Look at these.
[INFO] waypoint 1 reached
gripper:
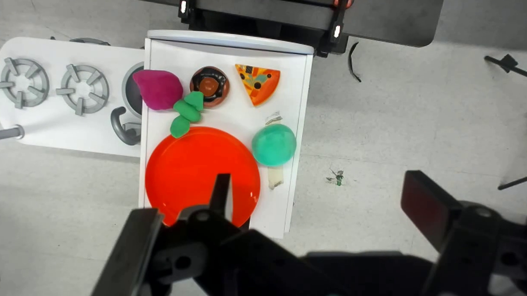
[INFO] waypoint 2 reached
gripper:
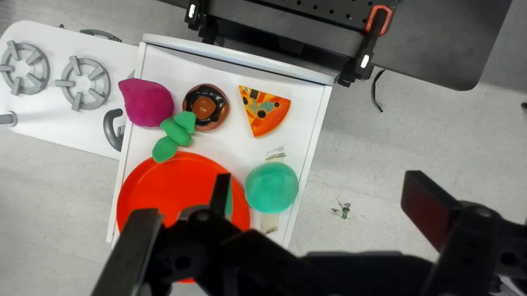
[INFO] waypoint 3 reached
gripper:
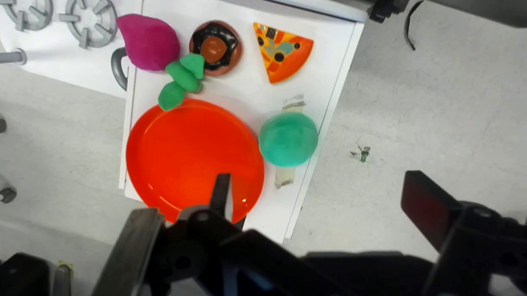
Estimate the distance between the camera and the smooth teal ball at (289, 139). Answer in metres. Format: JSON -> {"answer_m": 0.33}
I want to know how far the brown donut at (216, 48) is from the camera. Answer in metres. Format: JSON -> {"answer_m": 0.35}
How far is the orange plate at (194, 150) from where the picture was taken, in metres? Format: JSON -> {"answer_m": 0.41}
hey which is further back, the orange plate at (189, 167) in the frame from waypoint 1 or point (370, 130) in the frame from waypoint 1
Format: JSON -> {"answer": "point (370, 130) in the frame from waypoint 1"}
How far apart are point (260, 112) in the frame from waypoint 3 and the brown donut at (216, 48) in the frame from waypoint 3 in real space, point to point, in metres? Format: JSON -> {"answer_m": 0.09}
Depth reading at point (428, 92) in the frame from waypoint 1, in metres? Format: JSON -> {"answer_m": 1.28}
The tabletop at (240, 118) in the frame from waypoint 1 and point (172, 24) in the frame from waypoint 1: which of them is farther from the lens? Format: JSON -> {"answer": "point (172, 24) in the frame from waypoint 1"}
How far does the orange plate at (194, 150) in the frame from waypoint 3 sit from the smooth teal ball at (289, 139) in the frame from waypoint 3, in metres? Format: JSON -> {"answer_m": 0.14}
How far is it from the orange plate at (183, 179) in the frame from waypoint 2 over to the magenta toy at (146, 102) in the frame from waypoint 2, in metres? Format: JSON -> {"answer_m": 0.12}
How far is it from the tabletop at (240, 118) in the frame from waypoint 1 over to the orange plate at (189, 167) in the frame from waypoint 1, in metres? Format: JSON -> {"answer_m": 0.12}
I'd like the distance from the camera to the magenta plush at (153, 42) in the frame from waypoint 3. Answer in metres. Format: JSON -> {"answer_m": 0.34}
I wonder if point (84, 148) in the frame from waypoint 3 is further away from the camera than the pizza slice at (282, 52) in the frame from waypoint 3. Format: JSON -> {"answer": true}
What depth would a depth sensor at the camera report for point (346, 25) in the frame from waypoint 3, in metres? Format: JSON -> {"answer_m": 0.34}
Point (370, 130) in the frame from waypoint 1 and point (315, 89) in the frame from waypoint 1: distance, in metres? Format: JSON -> {"answer_m": 0.29}
